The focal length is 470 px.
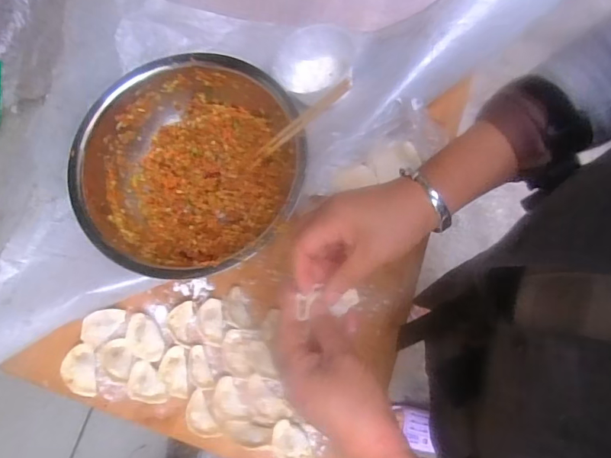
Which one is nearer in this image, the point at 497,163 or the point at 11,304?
the point at 497,163

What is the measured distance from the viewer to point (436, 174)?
378mm

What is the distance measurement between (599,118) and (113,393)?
1.941 feet

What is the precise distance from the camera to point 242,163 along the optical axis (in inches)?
24.71

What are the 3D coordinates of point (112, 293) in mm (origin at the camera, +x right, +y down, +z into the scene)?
(-239, 79, 588)

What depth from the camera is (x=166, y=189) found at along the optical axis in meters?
0.63

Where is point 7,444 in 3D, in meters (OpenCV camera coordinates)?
(-0.431, 0.312, 0.687)

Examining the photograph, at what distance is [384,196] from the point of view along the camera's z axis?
37.8cm

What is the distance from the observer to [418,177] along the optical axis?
1.244ft

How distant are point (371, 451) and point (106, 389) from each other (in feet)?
1.30

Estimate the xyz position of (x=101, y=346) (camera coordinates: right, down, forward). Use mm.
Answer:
(-258, 148, 598)

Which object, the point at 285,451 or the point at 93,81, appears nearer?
the point at 285,451

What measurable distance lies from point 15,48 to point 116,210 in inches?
8.17

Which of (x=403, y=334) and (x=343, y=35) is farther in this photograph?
(x=343, y=35)

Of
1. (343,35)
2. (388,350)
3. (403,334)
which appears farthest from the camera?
(343,35)

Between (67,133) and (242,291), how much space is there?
0.979ft

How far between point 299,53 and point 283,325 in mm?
411

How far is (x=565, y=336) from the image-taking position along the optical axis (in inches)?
9.17

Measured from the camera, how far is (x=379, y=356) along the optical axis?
56.8 centimetres

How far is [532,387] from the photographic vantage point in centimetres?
24.8

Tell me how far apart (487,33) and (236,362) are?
1.642ft

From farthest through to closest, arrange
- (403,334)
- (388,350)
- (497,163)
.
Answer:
(388,350), (403,334), (497,163)

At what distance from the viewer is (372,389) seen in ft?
1.14
